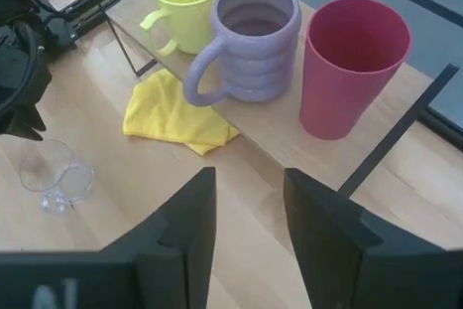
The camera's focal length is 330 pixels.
Q1. Would the gripper have to move left or right to meet the small handle at (160, 14)?
(a) right
(b) left
A1. (b) left

Q2. How far would the fingers have to move in a straight line to touch the yellow cloth at (162, 118)?
(a) 0.439m
(b) 0.204m
(c) 0.299m
A2. (a) 0.439m

Q3. how far up or down should you move the gripper, in its own frame, to line up on the small handle at (160, 14)?
(a) up 0.051m
(b) down 0.051m
A3. (a) up 0.051m

Q4. Would the small handle at (160, 14) remain out ahead of the end effector after it moves 0.5m forward?
(a) Yes
(b) No
A4. (b) No

